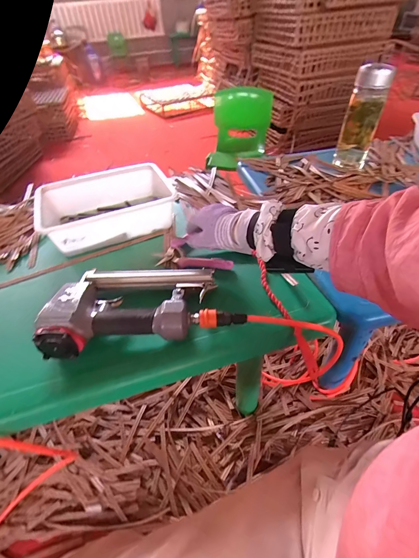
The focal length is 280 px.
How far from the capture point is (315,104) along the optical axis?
181.4 centimetres

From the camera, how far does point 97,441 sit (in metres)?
0.716

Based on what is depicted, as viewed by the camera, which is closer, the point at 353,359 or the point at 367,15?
the point at 353,359

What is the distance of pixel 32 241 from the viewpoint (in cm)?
59.6

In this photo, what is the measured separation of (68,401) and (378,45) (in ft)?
7.034

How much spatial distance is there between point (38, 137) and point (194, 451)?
247.0cm

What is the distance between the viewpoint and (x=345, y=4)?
143.8 cm

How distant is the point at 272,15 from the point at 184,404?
2.124 meters

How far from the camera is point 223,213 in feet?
1.422

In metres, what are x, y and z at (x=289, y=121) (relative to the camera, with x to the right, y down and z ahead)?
(0.549, -1.079, 1.941)

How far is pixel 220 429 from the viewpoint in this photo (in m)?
0.736

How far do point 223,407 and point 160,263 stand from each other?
0.492 m

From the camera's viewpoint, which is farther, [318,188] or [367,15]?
[367,15]

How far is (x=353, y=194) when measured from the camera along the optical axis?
655 millimetres

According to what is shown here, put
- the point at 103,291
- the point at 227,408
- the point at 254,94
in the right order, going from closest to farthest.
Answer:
the point at 103,291 < the point at 227,408 < the point at 254,94

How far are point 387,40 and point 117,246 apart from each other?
1925mm

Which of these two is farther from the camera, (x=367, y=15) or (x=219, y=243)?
(x=367, y=15)

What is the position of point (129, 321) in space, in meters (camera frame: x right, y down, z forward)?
(-0.107, 0.057, 0.382)

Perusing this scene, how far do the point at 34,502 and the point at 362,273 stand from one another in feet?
2.721

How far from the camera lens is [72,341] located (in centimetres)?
35.8

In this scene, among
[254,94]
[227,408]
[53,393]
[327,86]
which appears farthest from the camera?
[327,86]

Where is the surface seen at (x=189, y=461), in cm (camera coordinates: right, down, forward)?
(-4.9, 44.5, 69.0)

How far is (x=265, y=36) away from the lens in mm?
1817
